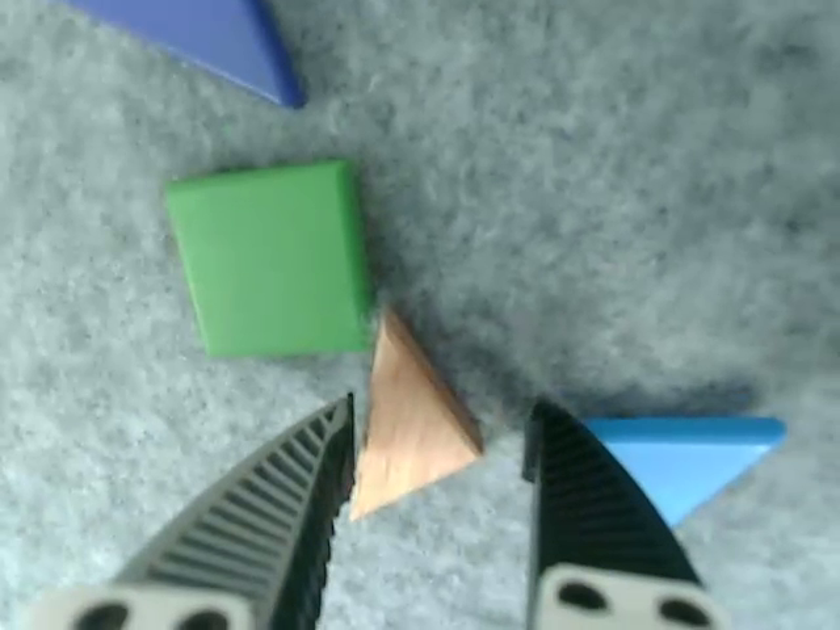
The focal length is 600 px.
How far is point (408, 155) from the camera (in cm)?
9.7
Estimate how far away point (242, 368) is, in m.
0.122
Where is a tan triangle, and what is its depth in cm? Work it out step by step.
Pixel: (410, 427)
Edges: (371, 413), (480, 430)
Span in pixels = √((480 - 371)² + (430 - 413)²) = 110 px
Real span ≈ 2.1 cm
Depth = focal length · real span / span in pixels = 600 · 2.1 / 110 = 11.5 cm
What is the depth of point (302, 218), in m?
0.099
